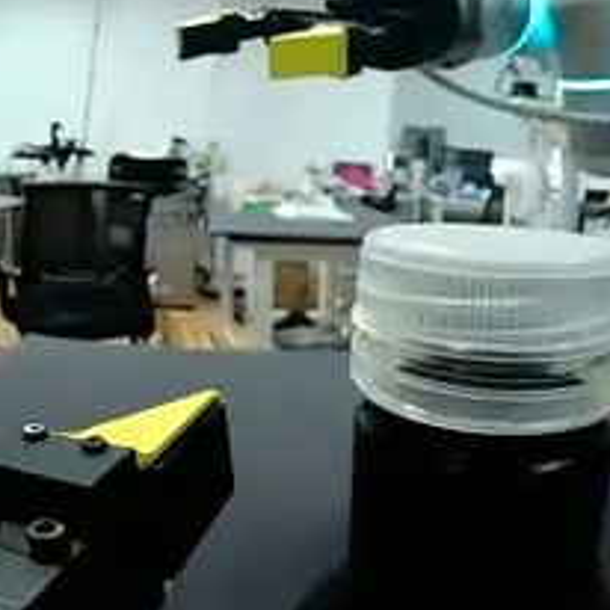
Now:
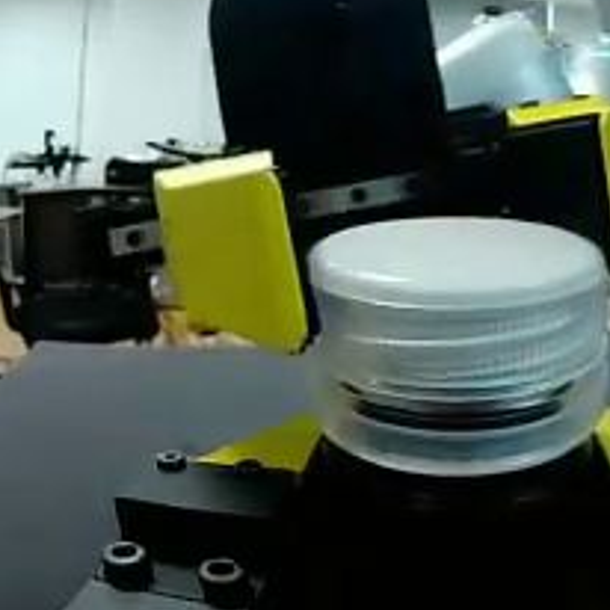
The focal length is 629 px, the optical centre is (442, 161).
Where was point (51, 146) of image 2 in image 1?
[57, 138]
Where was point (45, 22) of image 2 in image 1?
[58, 13]
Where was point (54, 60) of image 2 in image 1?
[65, 52]
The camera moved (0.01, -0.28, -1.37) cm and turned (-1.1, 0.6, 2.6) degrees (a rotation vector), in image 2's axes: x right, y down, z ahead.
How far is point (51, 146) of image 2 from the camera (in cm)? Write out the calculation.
In image 1: (57, 138)
Lens distortion: too large to triangulate
Estimated depth ≈ 379.1 cm
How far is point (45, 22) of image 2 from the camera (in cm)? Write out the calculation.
In image 1: (58, 13)
Lens distortion: too large to triangulate
Estimated depth ≈ 393.5 cm
